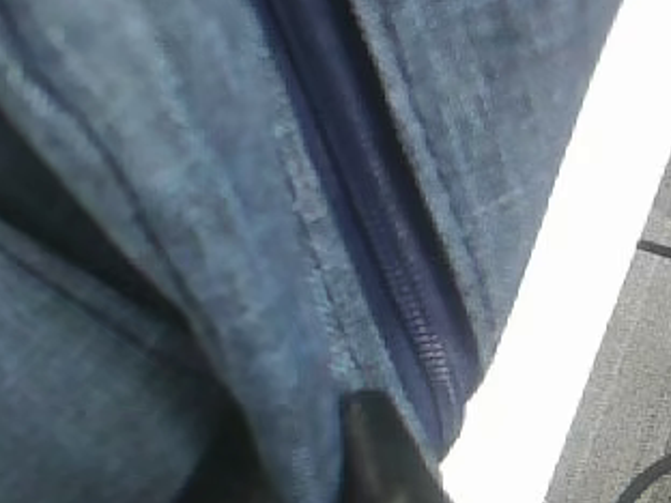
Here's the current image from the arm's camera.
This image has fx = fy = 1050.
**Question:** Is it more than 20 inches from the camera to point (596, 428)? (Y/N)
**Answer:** Y

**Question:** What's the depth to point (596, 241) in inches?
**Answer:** Around 12.0 inches.

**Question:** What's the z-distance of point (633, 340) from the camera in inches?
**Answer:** Roughly 50.8 inches from the viewpoint.

